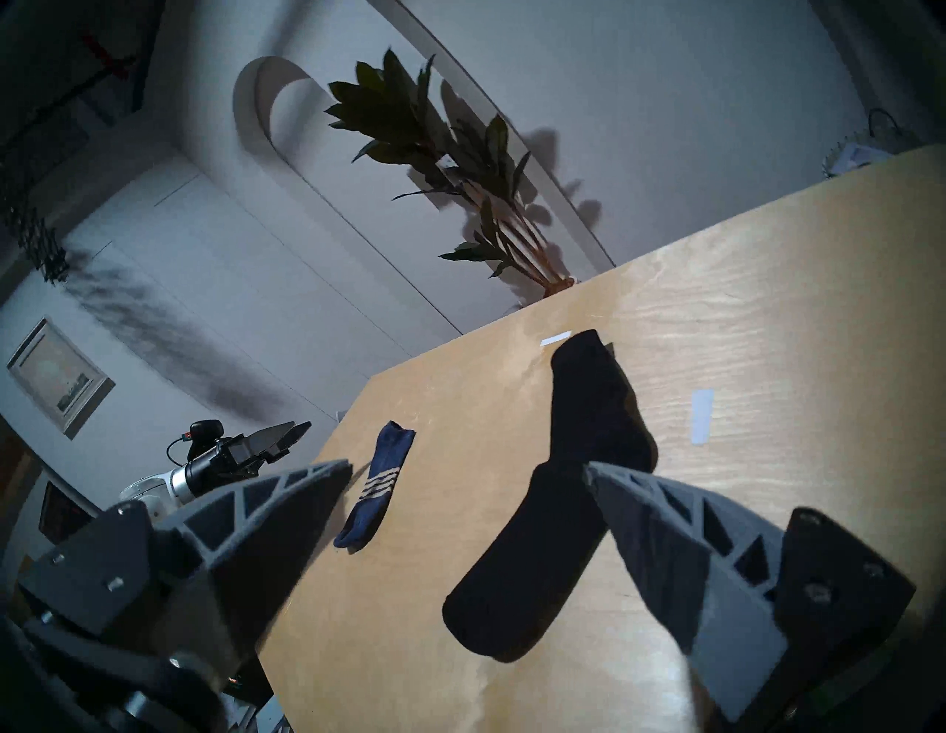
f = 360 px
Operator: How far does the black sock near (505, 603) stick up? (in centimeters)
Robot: 2.4
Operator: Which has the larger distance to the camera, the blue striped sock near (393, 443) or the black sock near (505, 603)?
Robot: blue striped sock
